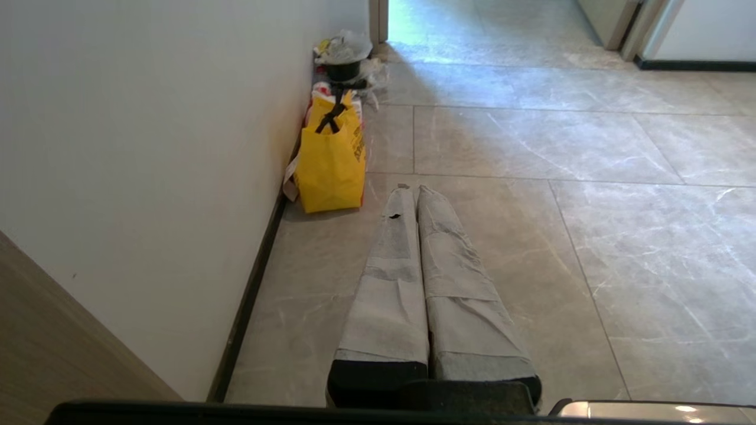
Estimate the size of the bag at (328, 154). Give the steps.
Actual size ~ 31.0 cm
Opposite edges: (322, 99), (335, 209)
Apparent size = sqrt((335 - 322)**2 + (209 - 99)**2) = 111 px
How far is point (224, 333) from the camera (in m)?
0.75
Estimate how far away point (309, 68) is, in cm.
137.2
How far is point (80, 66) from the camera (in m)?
0.40
